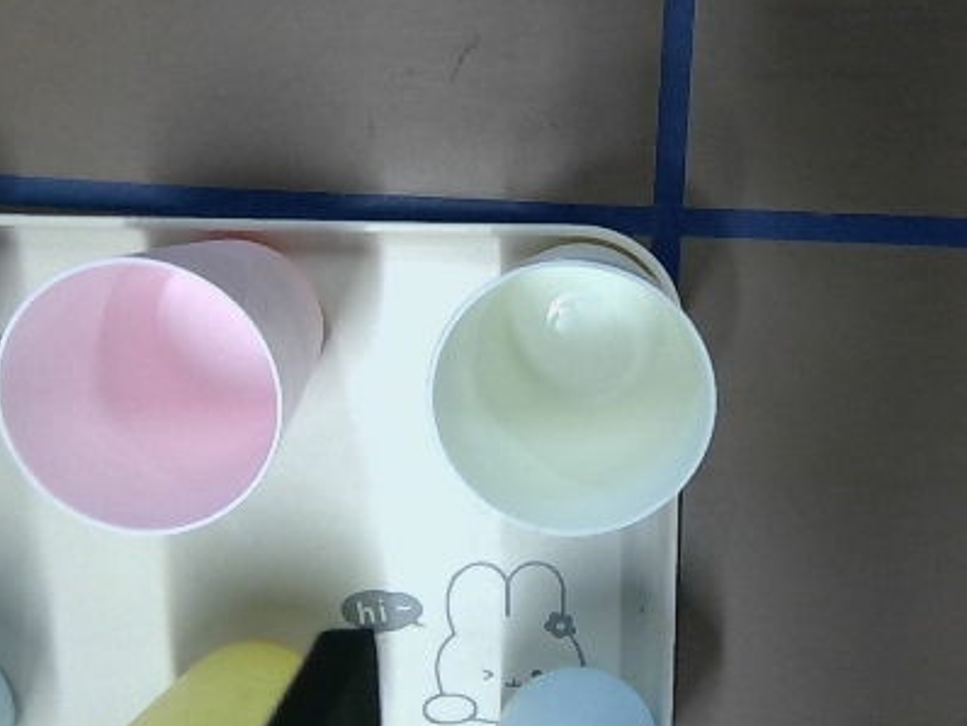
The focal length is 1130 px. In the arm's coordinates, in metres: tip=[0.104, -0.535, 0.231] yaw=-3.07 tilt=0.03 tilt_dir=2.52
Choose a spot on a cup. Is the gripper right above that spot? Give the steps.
Cup: at (154, 370)
Where the gripper would land: (677, 368)
Offset right in the picture: about -0.166 m
Offset up in the picture: about -0.004 m
Picture right, in the arm's axes = (cos(yaw), sin(yaw)) = (cos(-3.07), sin(-3.07)) = (-0.997, -0.072)
Picture up, in the arm's axes = (-sin(yaw), cos(yaw)) = (0.072, -0.997)
Move = offset right * picture right + offset up * picture up = -0.166 * (-0.997, -0.072) + (-0.004) * (0.072, -0.997) = (0.165, 0.016) m
Target = tip + move = (0.104, -0.535) + (0.165, 0.016) = (0.269, -0.519) m
Distance to move = sqrt(0.165^2 + 0.016^2) = 0.166 m
Lined up (within 0.02 m)? 0.166 >= 0.02, so no
